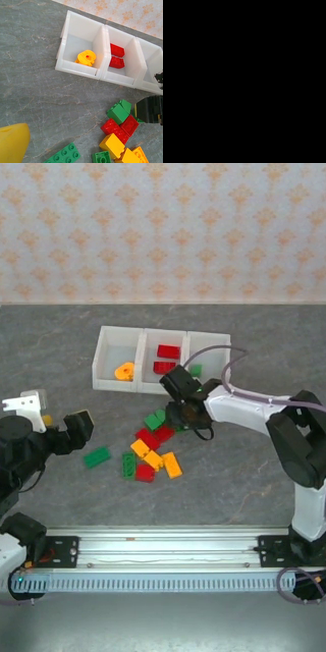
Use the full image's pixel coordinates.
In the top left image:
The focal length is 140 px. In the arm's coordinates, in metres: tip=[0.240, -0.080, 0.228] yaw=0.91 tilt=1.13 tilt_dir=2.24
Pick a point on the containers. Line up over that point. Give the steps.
Containers: at (76, 68)
Spot straight below the gripper: (44, 159)
Gap right in the picture ~ 0.031 m
Gap up in the picture ~ 0.199 m
Picture right, in the arm's axes = (cos(yaw), sin(yaw)) = (cos(0.91), sin(0.91)) = (0.614, 0.790)
Picture up, in the arm's axes = (-sin(yaw), cos(yaw)) = (-0.790, 0.614)
Move = gap right * picture right + gap up * picture up = 0.031 * (0.614, 0.790) + 0.199 * (-0.790, 0.614) = (-0.138, 0.147) m
Target = tip + move = (0.240, -0.080) + (-0.138, 0.147) = (0.102, 0.067) m
Distance to move = sqrt((-0.138)**2 + 0.147**2) = 0.202 m
Lined up already (within 0.02 m)? 0.202 >= 0.02, so no
